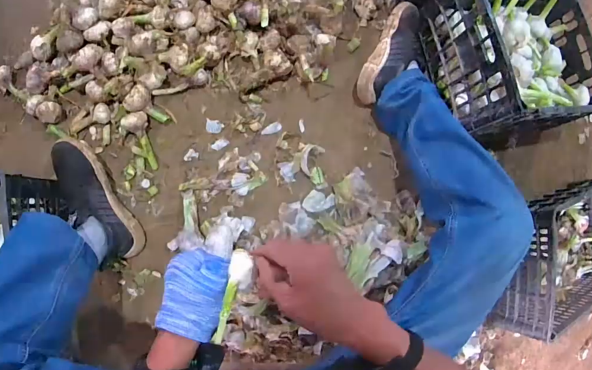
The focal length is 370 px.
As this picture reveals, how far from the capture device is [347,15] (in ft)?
2.549

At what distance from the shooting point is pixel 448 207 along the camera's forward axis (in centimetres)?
52.7

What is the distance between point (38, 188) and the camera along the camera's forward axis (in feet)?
1.738

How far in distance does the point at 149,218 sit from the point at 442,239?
20.74 inches

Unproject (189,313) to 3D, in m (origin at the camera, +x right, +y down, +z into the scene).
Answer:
(-0.099, 0.131, 0.336)

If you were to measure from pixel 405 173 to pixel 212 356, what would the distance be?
505 millimetres

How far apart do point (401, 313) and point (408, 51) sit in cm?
50.6

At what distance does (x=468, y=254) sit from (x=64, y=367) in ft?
1.738

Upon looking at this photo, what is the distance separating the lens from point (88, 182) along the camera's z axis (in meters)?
0.591

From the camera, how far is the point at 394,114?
696 millimetres

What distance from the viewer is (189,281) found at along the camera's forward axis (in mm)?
345

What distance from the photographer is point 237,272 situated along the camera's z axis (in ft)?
1.196

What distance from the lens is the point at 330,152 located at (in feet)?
2.368

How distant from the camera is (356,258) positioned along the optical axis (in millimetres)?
668

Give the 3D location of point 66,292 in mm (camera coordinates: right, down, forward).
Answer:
(-312, 166, 428)

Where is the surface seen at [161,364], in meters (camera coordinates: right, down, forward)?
(-0.125, 0.190, 0.325)
